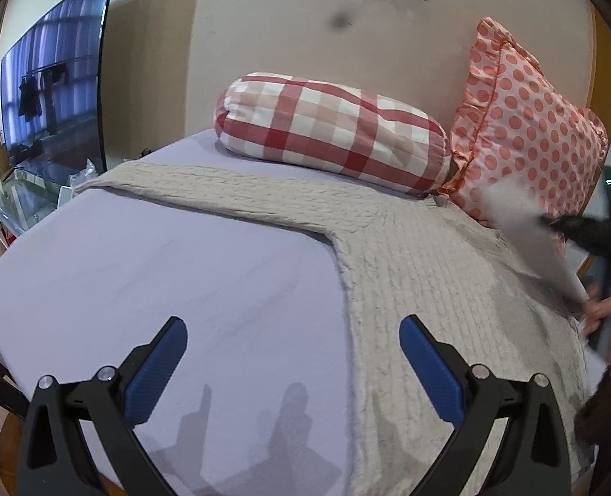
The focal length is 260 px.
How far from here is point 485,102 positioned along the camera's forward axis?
1.112 ft

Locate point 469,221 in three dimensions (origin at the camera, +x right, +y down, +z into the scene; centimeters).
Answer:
(31.6, -5.0, 41.4)

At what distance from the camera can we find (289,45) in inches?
16.37

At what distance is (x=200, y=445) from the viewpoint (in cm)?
11.0

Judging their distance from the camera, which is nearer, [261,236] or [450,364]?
[450,364]

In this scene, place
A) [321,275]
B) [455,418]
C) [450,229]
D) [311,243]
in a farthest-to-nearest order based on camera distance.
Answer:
[450,229], [311,243], [321,275], [455,418]

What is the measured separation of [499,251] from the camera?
368 millimetres

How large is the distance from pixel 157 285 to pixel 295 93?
1.165ft

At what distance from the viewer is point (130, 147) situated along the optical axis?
2.066 feet

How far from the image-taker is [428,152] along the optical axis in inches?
14.79

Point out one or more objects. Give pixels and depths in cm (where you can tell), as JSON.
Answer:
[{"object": "red checked bolster", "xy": [332, 139], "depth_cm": 37.6}, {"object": "dark screen", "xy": [49, 89]}, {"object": "glass stand", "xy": [16, 200]}, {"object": "lilac bed sheet", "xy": [179, 276], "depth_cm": 20.5}, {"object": "orange dotted pillow", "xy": [528, 130]}, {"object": "beige knitted sweater", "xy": [428, 276], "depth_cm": 26.5}]

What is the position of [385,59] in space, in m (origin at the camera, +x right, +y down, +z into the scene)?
(0.172, -0.390, 0.403)

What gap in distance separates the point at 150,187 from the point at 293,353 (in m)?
0.273

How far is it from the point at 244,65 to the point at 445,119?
46.8 centimetres

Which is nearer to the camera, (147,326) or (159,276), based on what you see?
(147,326)

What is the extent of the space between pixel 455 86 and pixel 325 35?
298mm

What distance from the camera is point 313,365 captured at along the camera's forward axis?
0.170 meters

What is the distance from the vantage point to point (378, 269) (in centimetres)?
25.3
